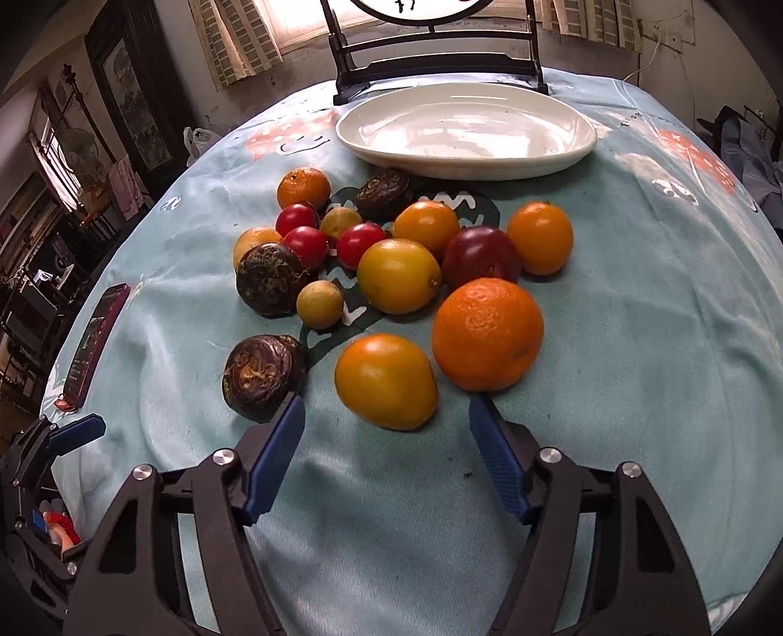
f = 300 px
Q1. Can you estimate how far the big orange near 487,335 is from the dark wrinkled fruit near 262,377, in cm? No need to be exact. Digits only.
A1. 10

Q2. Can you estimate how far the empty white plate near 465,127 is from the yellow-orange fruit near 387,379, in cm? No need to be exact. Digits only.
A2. 29

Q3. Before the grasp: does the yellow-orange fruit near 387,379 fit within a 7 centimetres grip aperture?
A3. Yes

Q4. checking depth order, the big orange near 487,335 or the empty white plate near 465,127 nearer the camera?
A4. big orange

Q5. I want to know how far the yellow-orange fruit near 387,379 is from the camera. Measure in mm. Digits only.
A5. 108

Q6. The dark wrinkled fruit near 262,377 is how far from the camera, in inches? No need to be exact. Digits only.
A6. 5

